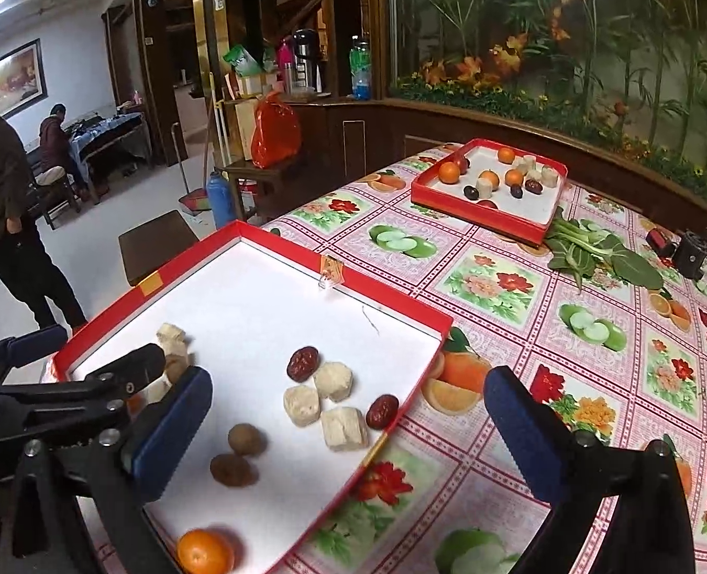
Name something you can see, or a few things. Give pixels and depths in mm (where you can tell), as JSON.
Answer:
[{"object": "flowered tablecloth", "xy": [585, 330], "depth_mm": 241}, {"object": "standing person", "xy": [0, 214]}]

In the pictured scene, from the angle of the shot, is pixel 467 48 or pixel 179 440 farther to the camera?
pixel 467 48

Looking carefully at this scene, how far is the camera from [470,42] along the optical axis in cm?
88.9

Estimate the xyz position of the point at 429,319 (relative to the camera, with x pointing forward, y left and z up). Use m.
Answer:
(0.243, -0.058, -0.025)

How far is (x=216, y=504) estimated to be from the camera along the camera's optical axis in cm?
14.7

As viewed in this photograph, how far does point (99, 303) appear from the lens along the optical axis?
1.311 metres

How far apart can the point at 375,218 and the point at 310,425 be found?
10.51 inches

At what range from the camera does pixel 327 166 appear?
1.397 m

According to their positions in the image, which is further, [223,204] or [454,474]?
[223,204]

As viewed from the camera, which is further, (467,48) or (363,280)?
(467,48)

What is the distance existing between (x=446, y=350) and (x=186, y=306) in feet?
0.750

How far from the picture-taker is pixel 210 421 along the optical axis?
7.42 inches

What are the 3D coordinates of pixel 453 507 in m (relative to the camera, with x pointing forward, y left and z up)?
(0.151, -0.059, -0.130)

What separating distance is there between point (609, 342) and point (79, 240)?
2.891 metres

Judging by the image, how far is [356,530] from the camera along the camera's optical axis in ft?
0.472

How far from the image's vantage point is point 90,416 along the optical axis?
0.085 m

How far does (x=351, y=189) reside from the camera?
0.436 meters

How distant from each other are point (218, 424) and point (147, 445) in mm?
141
